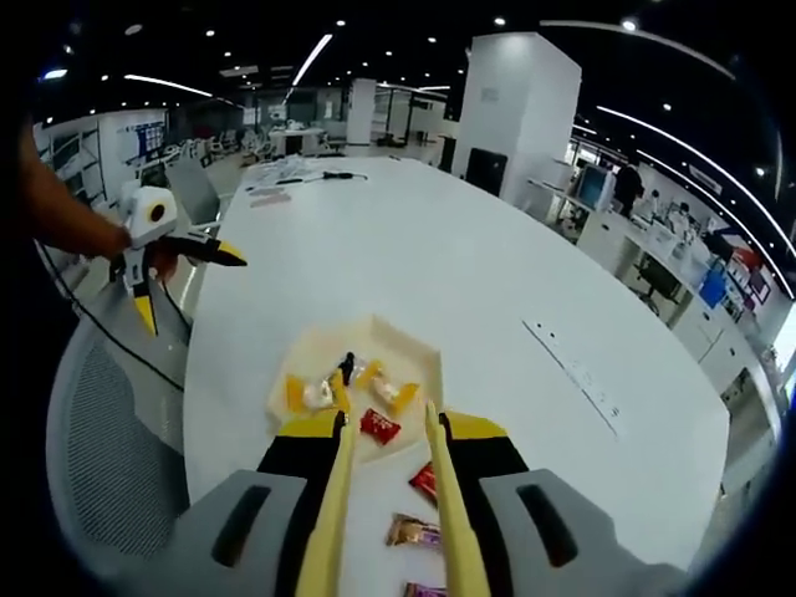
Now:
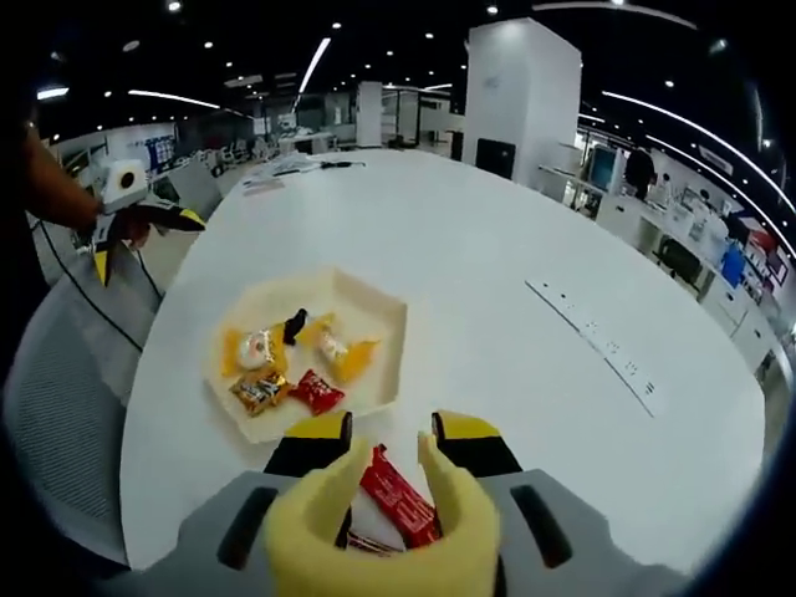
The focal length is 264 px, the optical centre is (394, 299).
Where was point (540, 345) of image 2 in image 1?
[534, 380]
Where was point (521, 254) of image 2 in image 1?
[519, 293]
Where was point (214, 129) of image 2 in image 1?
[204, 118]
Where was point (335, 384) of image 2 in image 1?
[392, 420]
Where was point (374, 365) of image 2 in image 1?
[418, 402]
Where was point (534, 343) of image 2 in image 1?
[529, 379]
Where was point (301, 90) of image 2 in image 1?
[295, 83]
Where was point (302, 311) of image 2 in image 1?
[350, 355]
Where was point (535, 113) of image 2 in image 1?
[529, 127]
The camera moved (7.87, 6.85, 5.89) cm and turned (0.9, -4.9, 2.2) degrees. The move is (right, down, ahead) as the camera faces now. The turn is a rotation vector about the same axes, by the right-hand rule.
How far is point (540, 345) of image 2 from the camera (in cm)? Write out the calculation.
Same point in image 1: (534, 380)
Lens distortion: too large to triangulate
Estimated depth ~ 27.5 cm
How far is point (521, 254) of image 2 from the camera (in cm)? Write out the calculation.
Same point in image 1: (519, 293)
Lens distortion: too large to triangulate
Estimated depth ~ 45.4 cm
